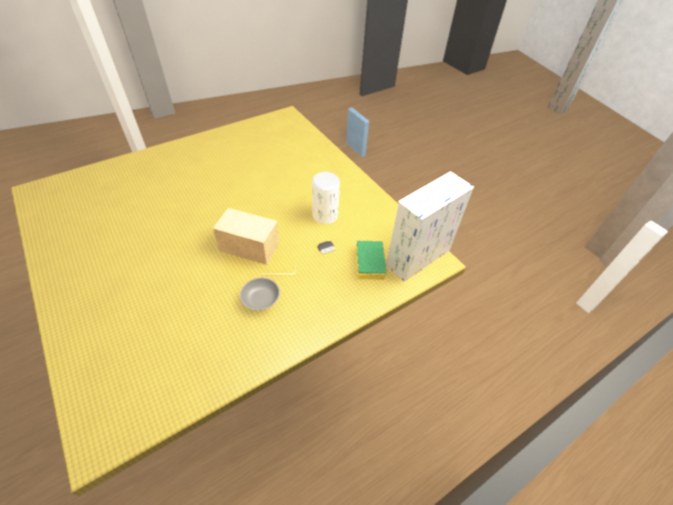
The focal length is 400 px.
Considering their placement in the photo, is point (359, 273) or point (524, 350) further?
point (524, 350)

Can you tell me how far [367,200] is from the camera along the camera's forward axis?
43.19 inches

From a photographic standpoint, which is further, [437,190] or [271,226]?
[271,226]

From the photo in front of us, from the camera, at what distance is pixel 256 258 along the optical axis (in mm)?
929

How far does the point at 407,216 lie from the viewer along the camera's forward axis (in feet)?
2.607

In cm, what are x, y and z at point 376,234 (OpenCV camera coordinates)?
(10.3, -4.7, 101.5)

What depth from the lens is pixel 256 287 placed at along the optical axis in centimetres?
88.5

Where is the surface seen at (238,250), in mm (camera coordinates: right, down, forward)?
(-229, -4, 931)

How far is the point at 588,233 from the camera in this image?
7.635 ft

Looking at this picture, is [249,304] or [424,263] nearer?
[249,304]

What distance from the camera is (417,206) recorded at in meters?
0.785

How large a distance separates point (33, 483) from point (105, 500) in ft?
0.902

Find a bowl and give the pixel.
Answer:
(260, 294)

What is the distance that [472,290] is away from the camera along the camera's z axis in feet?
6.641

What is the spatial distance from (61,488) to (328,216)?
1.376 metres

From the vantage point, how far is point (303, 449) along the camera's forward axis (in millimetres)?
1510

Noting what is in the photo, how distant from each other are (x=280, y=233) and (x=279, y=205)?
0.101 metres

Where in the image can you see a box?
[427, 225]

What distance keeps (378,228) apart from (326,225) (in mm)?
133

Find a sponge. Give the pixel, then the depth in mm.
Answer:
(370, 260), 920 mm
